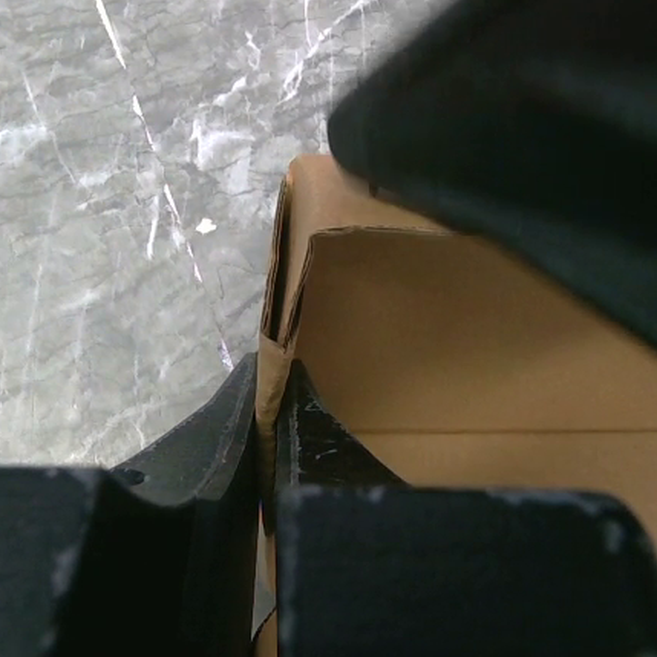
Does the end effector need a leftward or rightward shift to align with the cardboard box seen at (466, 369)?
Right
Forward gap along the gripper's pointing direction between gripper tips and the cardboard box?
1.5 centimeters
